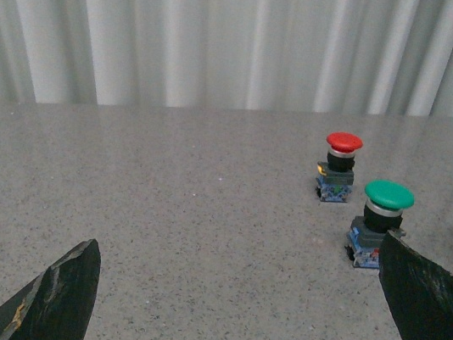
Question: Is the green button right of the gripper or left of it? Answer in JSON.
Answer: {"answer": "right"}

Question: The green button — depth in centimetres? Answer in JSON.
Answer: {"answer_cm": 27.1}

